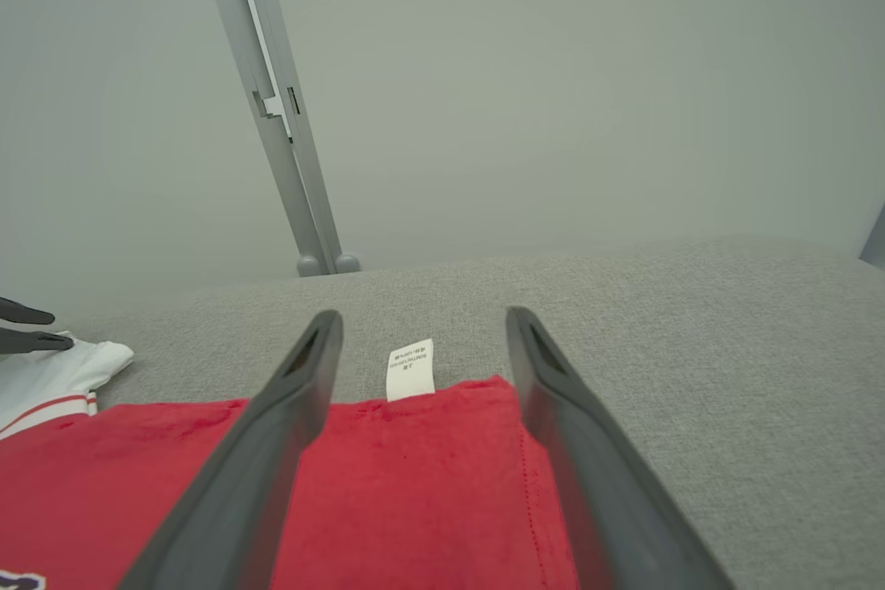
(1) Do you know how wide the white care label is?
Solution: 2.5 centimeters
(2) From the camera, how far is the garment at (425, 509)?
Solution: 17.3 centimeters
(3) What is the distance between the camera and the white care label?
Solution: 21.6 centimeters
